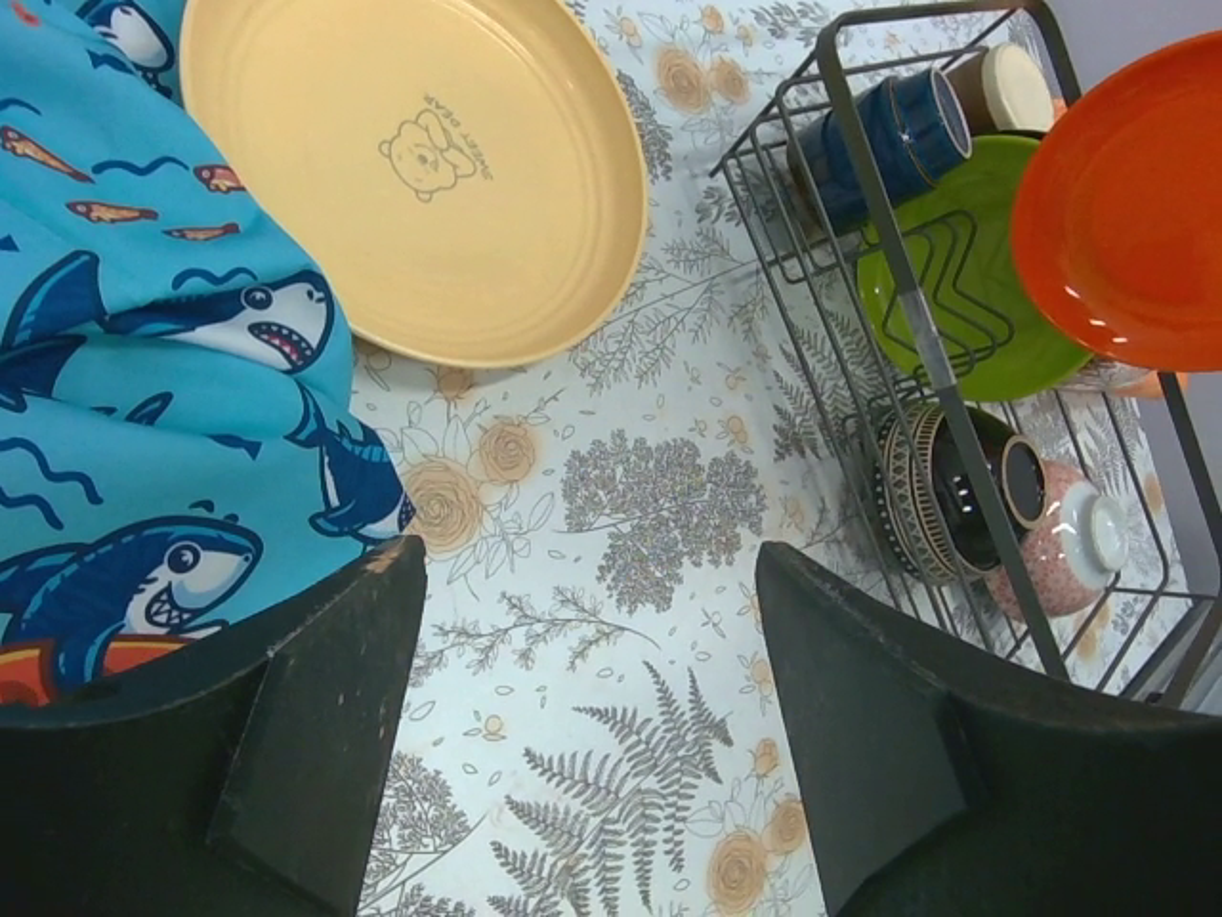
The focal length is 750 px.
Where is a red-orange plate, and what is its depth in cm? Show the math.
Location: (1117, 209)
Edges: (1116, 75), (1116, 358)
Size in pixels = 358 - 75 = 283 px
Physical size ~ 13.1 cm
Depth = focal length * physical size / size in pixels = 750 * 13.1 / 283 = 34.7 cm
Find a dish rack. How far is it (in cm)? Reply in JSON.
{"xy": [808, 300], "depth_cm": 46.3}
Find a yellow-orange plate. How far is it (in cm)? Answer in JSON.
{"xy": [443, 148], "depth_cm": 32.8}
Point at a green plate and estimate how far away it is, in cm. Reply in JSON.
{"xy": [969, 281], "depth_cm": 42.8}
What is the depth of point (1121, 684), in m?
0.629
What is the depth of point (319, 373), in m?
0.249
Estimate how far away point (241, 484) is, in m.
0.216
